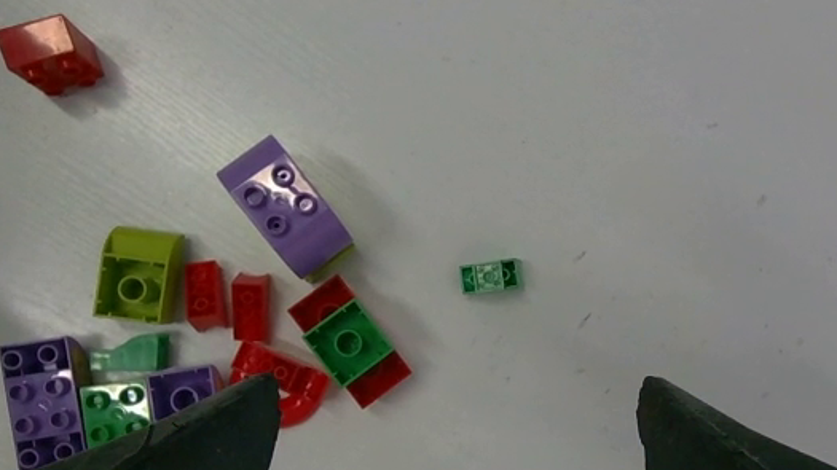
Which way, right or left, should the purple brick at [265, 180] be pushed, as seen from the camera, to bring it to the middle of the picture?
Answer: Right.
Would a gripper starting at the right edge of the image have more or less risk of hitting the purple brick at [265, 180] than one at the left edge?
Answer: Less.
